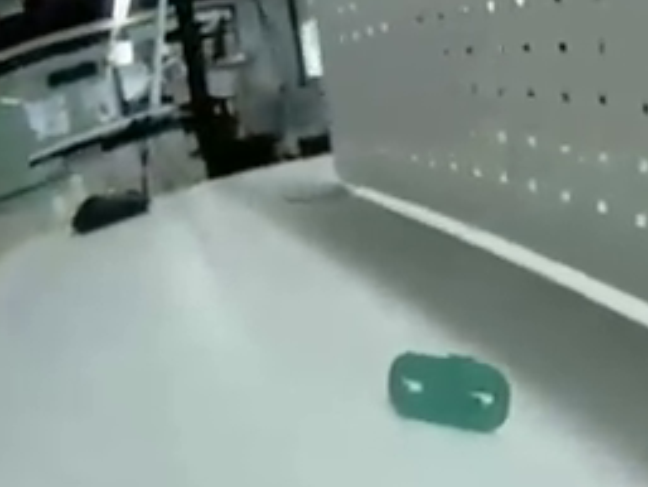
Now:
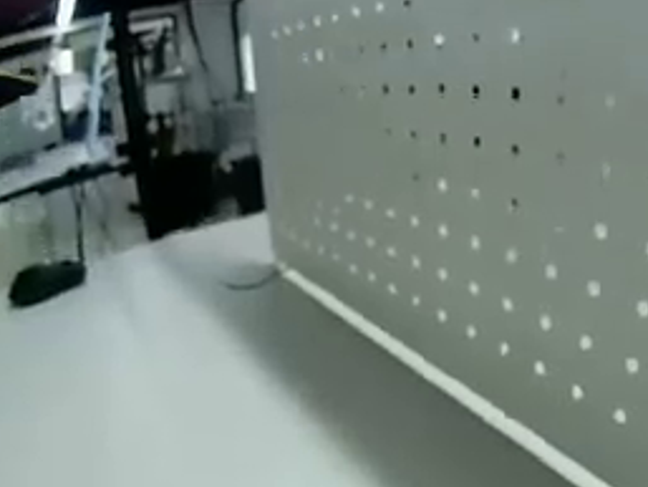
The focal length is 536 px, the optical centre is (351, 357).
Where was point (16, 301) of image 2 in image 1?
[77, 228]
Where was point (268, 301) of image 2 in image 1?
[336, 210]
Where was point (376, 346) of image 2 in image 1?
[440, 238]
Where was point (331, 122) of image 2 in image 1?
[389, 26]
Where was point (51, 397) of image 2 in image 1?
[109, 292]
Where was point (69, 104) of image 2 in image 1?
[130, 93]
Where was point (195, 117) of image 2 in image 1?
[258, 101]
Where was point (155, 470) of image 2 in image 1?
[208, 333]
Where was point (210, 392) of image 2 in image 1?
[270, 275]
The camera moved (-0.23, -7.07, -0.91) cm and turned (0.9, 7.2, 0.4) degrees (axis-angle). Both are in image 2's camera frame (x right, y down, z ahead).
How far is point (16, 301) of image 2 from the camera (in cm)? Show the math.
Match in image 1: (77, 228)
Lens distortion: too large to triangulate
Depth ≈ 50.7 cm
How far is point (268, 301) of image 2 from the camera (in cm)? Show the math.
Match in image 1: (336, 210)
Lens distortion: small
Without the rotation = (336, 210) rotated by (-0.9, -7.2, -0.4) degrees = (267, 218)
Parallax in y = 218 - 301 = -83 px
Pixels from centre = 218 - 357 = -139 px
Depth = (focal length * move down - pixels from centre * move ahead) / parallax = (536 * (-7.07) - (-139) * (-0.91)) / (-83) = (-3789.52 - 126.49) / (-83) = -3916.01 / (-83) = 47.2 cm
